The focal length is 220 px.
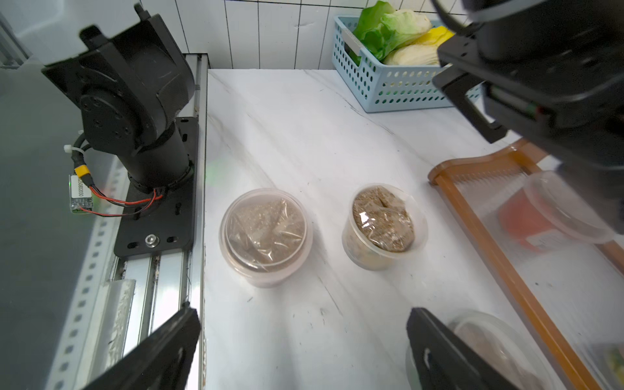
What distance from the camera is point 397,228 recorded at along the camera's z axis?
0.210 metres

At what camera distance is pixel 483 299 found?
24.1cm

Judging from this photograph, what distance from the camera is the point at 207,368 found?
7.06 inches

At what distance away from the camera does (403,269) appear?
24.9 cm

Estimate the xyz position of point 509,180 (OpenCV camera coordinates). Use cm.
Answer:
(33.2, -2.2, 35.3)

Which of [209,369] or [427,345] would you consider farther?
[209,369]

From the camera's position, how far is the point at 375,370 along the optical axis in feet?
0.628

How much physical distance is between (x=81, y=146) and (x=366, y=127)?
16.07 inches

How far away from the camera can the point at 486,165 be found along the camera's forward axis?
33.0 cm

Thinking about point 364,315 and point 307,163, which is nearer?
point 364,315

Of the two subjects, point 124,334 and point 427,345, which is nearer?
point 427,345

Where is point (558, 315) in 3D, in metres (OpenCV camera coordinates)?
(0.278, 0.123, 0.239)

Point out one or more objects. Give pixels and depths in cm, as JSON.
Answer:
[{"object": "tabletop cup", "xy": [265, 236], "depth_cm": 18.6}]

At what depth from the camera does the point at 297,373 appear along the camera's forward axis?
0.184 m

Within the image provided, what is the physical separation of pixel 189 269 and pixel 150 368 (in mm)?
170

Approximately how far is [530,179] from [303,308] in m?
0.279

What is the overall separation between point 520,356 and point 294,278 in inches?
7.28

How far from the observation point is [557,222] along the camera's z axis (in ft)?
0.721
